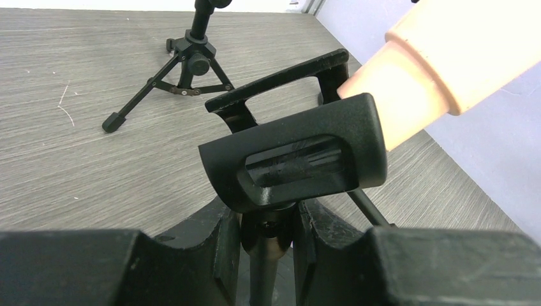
Q1. From this vantage point, how far off is the spot at (x=80, y=60)? In cm, please. Tell me briefly.
A1. The spot at (x=80, y=60) is at a depth of 31.6 cm.

Q2. Quick one: depth of the spot at (x=278, y=143)? In cm, please. Use a full sentence.
A2. The distance between the lens and the spot at (x=278, y=143) is 7.5 cm.

Q3. Depth to the spot at (x=503, y=173), please. In cm, please. Tell me briefly.
A3. The depth at the spot at (x=503, y=173) is 50.3 cm.

Q4. Find the depth of the spot at (x=62, y=222). In cm, please. Use a full sentence.
A4. From the lens, the spot at (x=62, y=222) is about 22.0 cm away.

Q5. Estimate the camera's range to the spot at (x=303, y=285). In cm, please. Use a full sentence.
A5. The z-distance from the camera to the spot at (x=303, y=285) is 8.7 cm.

Q6. The spot at (x=201, y=182) or the spot at (x=36, y=205): which one is farther away from the camera? Use a full sentence.
A6. As for the spot at (x=201, y=182) and the spot at (x=36, y=205), the farther away is the spot at (x=201, y=182).

Q7. How far from the spot at (x=303, y=285) is the spot at (x=80, y=60)? In cm, please. Use a full sentence.
A7. The 3D distance between the spot at (x=80, y=60) and the spot at (x=303, y=285) comes to 35.9 cm.

